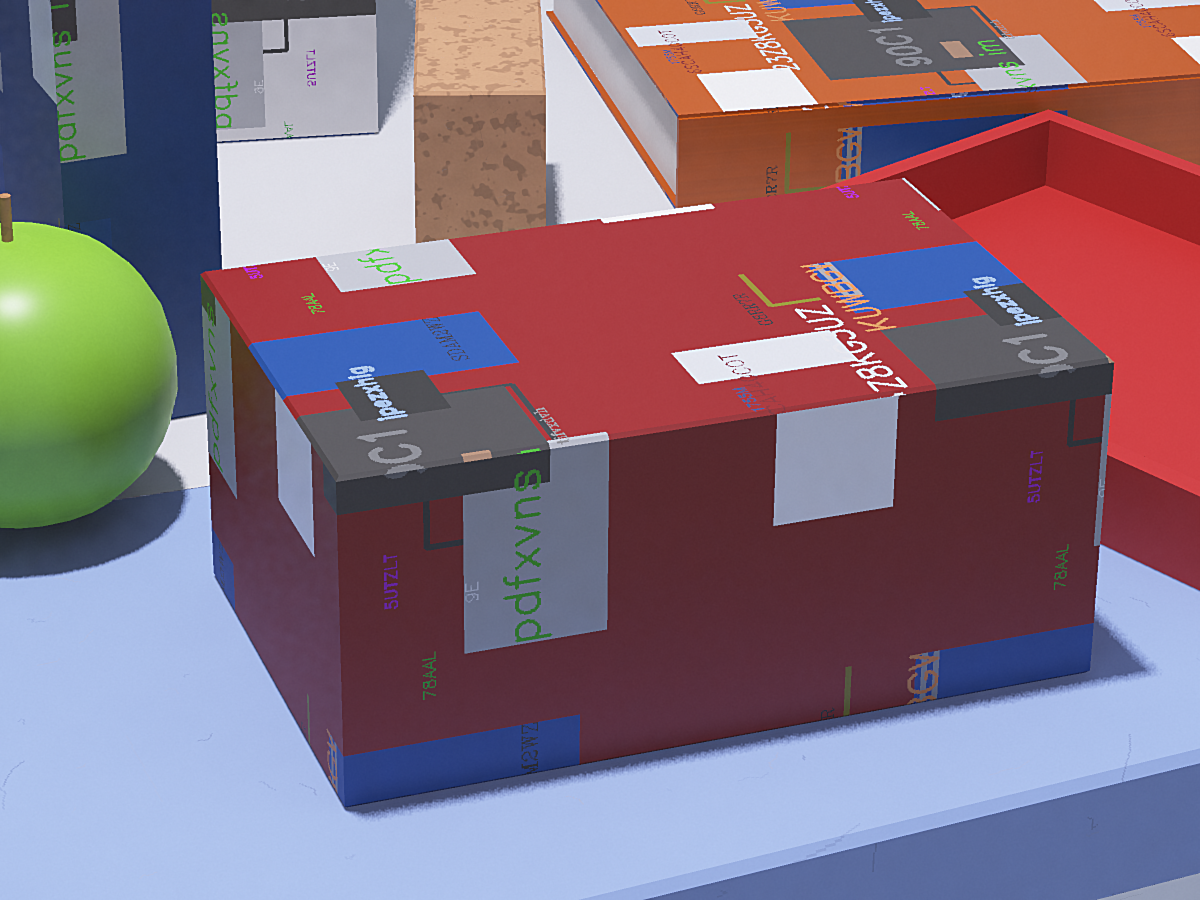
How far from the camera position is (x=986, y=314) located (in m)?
0.728

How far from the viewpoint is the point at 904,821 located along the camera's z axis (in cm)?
69.1

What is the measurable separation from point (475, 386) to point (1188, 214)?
296 mm

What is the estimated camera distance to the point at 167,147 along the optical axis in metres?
0.813

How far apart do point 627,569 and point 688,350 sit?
1.89 inches

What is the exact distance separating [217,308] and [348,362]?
0.042 m

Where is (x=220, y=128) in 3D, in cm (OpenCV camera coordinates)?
(-10.3, -8.7, 99.3)

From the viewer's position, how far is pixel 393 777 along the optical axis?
69.4cm

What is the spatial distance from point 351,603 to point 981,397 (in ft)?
0.422

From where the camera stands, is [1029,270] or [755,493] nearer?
[755,493]

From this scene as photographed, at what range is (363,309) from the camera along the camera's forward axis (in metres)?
0.728

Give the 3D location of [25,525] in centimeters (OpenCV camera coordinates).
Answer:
(-12.3, 1.6, 78.0)

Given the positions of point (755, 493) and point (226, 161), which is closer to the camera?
point (755, 493)

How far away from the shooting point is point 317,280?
0.740m

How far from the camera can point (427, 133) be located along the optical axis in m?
0.882

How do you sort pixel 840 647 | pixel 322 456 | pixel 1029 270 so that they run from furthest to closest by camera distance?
pixel 1029 270 → pixel 840 647 → pixel 322 456

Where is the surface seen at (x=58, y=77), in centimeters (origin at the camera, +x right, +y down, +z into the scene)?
(-11.8, -8.1, 79.5)

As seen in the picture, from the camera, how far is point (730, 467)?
0.690 metres

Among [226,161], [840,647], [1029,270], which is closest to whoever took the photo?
[840,647]

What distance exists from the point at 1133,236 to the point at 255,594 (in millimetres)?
297

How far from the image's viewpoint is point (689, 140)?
0.946m

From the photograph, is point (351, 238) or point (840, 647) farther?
point (351, 238)

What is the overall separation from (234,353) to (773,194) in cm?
26.6
